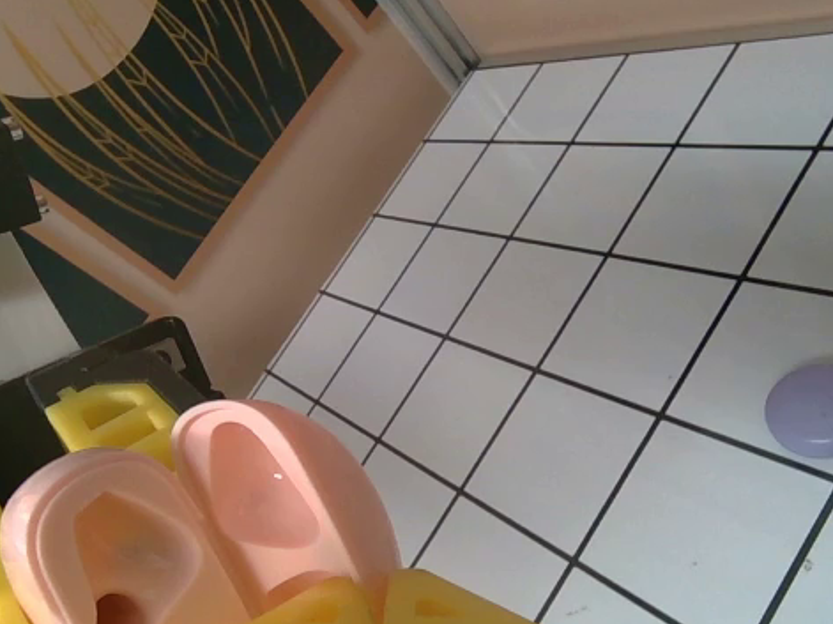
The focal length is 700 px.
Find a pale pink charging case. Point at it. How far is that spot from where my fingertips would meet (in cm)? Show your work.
Where the fingertips would meet: at (381, 615), depth ≈ 9.3 cm
Pale pink charging case: at (137, 561), depth ≈ 9.6 cm
Forward = object depth - fingertip depth = 9.6 - 9.3 = 0.3 cm
Right of the fingertips ≈ -3.3 cm
Down from the fingertips ≈ -0.6 cm
Distance = sqrt(forward^2 + right^2 + down^2) = sqrt(0.3^2 + (-3.3)^2 + (-0.6)^2) = 3.4 cm
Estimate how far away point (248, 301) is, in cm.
76.1
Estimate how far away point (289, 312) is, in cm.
75.6
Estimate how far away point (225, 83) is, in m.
0.696
